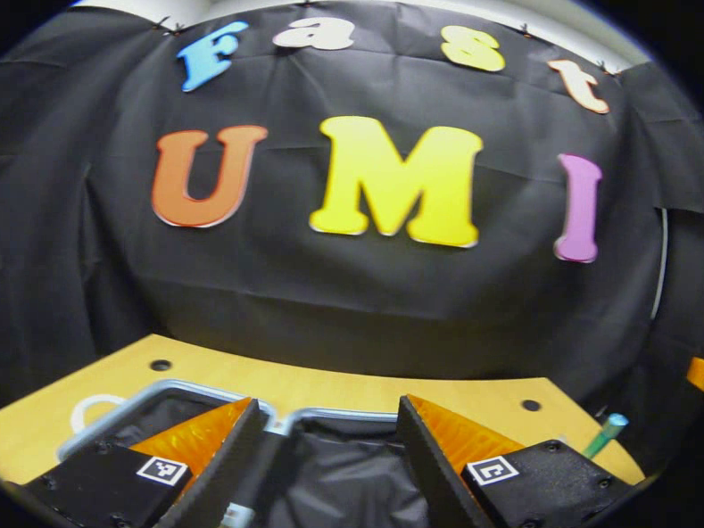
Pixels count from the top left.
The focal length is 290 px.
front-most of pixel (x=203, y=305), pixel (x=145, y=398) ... pixel (x=145, y=398)
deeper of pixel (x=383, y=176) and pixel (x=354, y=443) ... pixel (x=383, y=176)
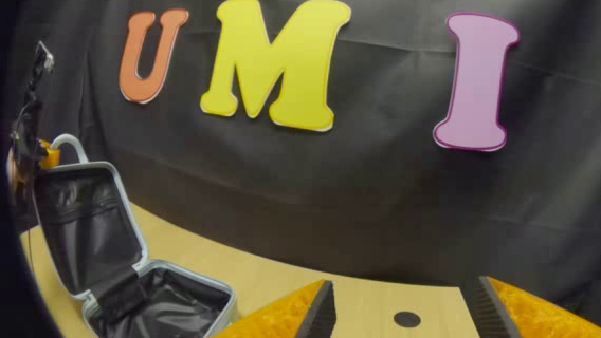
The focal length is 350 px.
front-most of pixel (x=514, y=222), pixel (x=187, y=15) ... pixel (x=514, y=222)
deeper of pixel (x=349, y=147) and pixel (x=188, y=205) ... pixel (x=188, y=205)
